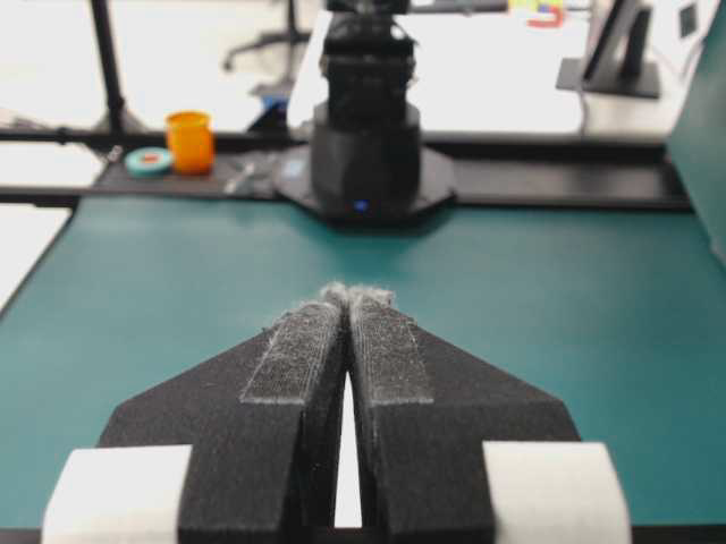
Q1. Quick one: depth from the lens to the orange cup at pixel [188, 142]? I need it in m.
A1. about 0.883 m

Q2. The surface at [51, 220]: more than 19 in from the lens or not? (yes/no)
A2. yes

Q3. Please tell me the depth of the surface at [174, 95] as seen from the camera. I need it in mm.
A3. about 1459 mm

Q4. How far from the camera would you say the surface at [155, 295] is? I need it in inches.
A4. about 26.3 in

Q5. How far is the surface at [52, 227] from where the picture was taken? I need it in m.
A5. about 0.771 m

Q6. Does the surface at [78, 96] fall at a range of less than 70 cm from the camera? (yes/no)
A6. no

